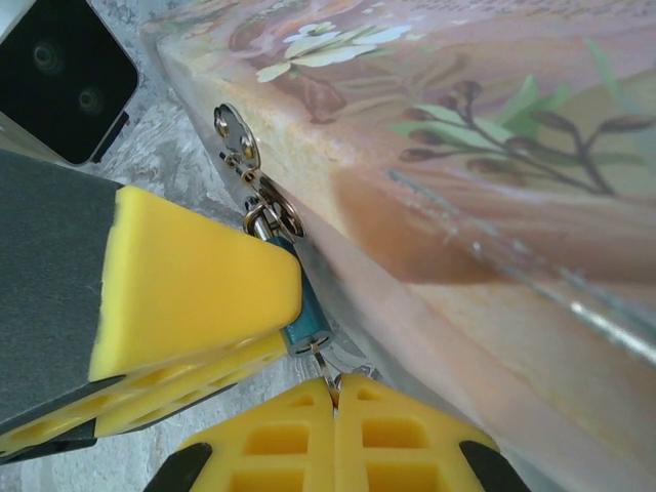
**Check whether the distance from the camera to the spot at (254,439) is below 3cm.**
no

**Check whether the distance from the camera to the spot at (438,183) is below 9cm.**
yes

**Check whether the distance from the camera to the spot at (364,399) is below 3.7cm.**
no

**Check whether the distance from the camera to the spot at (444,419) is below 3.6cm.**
no

